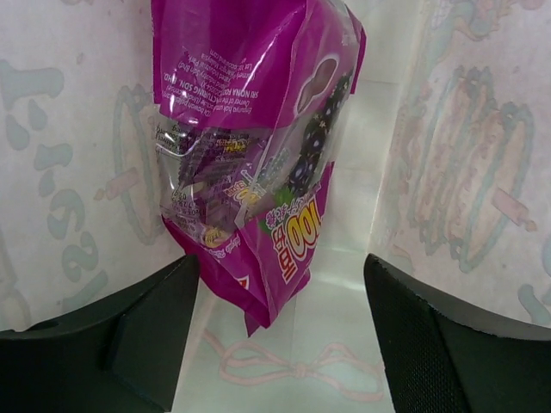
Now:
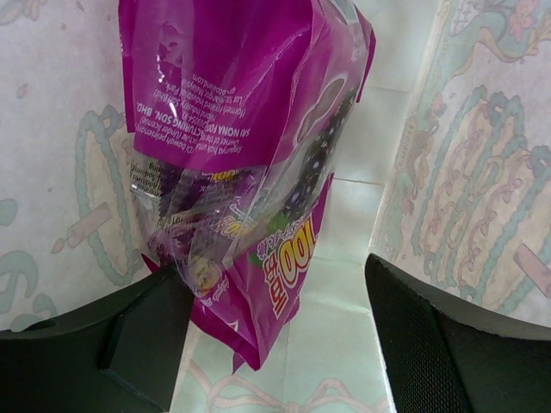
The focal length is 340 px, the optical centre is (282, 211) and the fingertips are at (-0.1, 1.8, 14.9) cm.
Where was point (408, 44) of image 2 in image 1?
[396, 41]
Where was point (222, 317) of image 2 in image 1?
[233, 273]
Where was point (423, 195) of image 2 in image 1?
[416, 174]
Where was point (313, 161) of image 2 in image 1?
[313, 139]
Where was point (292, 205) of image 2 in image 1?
[296, 179]
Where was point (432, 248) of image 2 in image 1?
[426, 216]
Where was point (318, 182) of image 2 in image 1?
[319, 162]
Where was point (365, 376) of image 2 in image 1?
[367, 341]
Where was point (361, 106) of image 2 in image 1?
[356, 98]
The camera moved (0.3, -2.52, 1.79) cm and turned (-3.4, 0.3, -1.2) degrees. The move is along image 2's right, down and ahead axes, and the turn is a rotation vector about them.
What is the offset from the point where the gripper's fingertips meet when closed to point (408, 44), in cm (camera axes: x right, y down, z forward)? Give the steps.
In image 1: (396, 41)
Lens distortion: small
Corrected for the turn = (396, 41) rotated by (3.4, -0.3, 1.2) degrees = (402, 18)
Shift in y = 18 - 44 = -26 px
Pixels from centre = 18 - 211 = -193 px
Depth = (focal length × move down - pixels from centre × move ahead) / shift = (340 × (-2.52) - (-193) × 1.79) / (-26) = (-856.8 - (-345.47)) / (-26) = -511.33 / (-26) = 19.7 cm
Right of the camera ≈ 7.4 cm
Down from the camera ≈ -9.8 cm
Offset = (right, down, depth) - fingertips = (7.4, -9.8, 19.7) - (-0.1, 1.8, 14.9) = (7.5, -11.6, 4.8) cm
Is that point where the fingertips would close? no
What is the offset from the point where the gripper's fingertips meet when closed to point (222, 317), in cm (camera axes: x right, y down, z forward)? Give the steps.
In image 1: (233, 273)
Lens distortion: small
Corrected for the turn = (233, 273) rotated by (3.4, -0.3, 1.2) degrees = (231, 251)
Shift in y = 251 - 317 = -66 px
Pixels from centre = 251 - 211 = 40 px
Depth = (focal length × move down - pixels from centre × move ahead) / shift = (340 × (-2.52) - 40 × 1.79) / (-66) = (-856.8 - 71.6) / (-66) = -928.4 / (-66) = 14.1 cm
Right of the camera = (x - centre x) × depth / focal length = (222 - 282) × 14.1 / 340 = -2.5 cm
Down from the camera = (y - centre y) × depth / focal length = (317 - 211) × 14.1 / 340 = 4.4 cm
Offset = (right, down, depth) - fingertips = (-2.5, 4.4, 14.1) - (-0.1, 1.8, 14.9) = (-2.4, 2.6, -0.8) cm
Is that point where the fingertips would close? maybe
